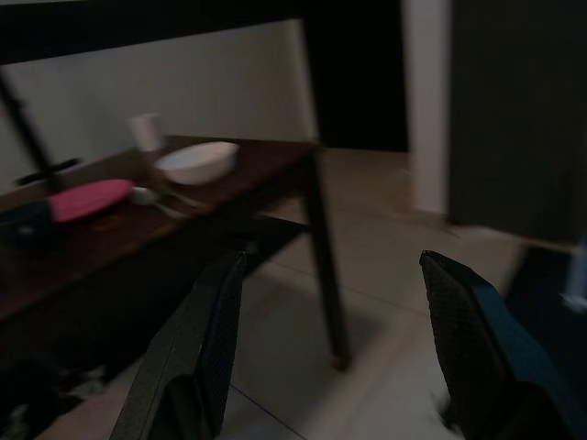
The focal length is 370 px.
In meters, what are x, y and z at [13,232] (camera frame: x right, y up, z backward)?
(-0.403, -0.022, -0.538)

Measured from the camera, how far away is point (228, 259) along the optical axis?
0.103m

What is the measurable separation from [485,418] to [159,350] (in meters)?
0.065

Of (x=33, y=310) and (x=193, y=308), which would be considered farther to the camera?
(x=33, y=310)

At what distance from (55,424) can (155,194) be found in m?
0.891

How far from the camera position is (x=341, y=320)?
1015mm

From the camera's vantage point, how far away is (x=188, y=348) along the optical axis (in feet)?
0.233

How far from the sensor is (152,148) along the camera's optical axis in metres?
1.041

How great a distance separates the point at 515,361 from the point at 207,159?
0.731 m

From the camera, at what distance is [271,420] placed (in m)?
0.983

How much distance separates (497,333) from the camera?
7.4 centimetres

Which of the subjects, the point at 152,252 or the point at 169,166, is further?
the point at 169,166

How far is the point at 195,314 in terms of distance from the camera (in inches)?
3.10

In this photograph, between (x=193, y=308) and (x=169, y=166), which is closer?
(x=193, y=308)

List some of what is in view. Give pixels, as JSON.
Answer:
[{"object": "white bowl", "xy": [197, 162]}]

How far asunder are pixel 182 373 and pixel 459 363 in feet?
0.195

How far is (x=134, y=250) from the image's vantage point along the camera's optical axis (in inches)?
20.71

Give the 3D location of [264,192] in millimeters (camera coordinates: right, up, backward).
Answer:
(-55, 45, -705)
